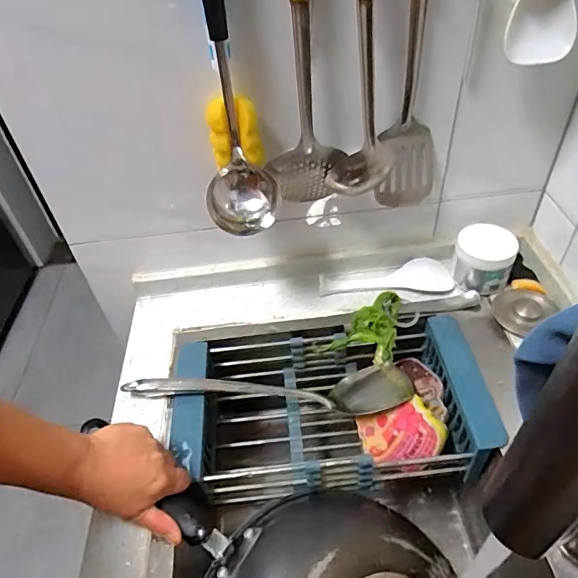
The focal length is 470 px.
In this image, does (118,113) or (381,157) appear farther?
(118,113)

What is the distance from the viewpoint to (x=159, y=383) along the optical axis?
577 mm

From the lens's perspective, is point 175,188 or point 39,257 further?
point 39,257

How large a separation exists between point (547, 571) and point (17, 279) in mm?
1966

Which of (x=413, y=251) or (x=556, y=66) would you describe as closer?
(x=556, y=66)

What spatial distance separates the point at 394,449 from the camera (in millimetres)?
571

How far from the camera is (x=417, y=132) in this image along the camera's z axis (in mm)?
585

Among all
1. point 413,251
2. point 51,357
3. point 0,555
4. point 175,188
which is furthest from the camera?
point 51,357

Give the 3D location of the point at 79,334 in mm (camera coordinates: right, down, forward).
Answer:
(-878, 190, 1965)

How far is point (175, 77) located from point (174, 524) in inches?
20.33

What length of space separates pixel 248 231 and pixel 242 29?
0.725ft

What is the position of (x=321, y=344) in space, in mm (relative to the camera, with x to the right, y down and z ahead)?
(47, 79, 658)

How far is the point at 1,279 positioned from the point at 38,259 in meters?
0.210

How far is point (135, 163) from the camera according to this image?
2.417ft

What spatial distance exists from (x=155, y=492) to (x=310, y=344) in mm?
287

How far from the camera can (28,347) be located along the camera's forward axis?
6.196 feet

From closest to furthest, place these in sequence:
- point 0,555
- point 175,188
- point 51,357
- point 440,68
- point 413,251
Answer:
point 440,68 → point 413,251 → point 175,188 → point 0,555 → point 51,357

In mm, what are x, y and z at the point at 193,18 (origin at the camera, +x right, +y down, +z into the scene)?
(-104, -296, 510)

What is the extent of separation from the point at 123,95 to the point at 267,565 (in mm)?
572

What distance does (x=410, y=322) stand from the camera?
65.3cm

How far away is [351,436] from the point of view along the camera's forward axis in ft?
2.017

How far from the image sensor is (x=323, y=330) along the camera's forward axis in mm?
655

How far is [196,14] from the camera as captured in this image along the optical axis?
0.505m
